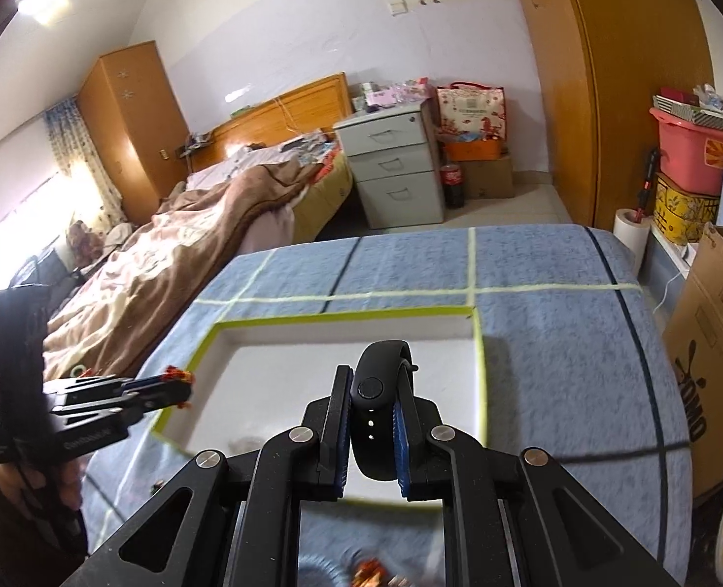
> Distance from camera to point column 233, row 140: does it exceed 96 cm? Answer yes or no.
yes
> Please compare point column 361, row 380 and point column 605, row 227 and say which is nearer to the camera.
point column 361, row 380
> Point column 605, row 227 is how far from the black wristband @ column 372, row 412 (centimeters)?
110.5
> Which is the more faraway one, point column 387, row 437 or point column 249, row 116?
point column 249, row 116
> Nearer to camera: the black wristband @ column 372, row 412, or point column 212, row 129?
black wristband @ column 372, row 412
> Tell me the distance between the camera and point column 128, row 144. In centimeters, please.
155.2
> If I drew a straight line from point column 249, row 116 to point column 233, row 140, how long would it be (centimeters)?
24.0
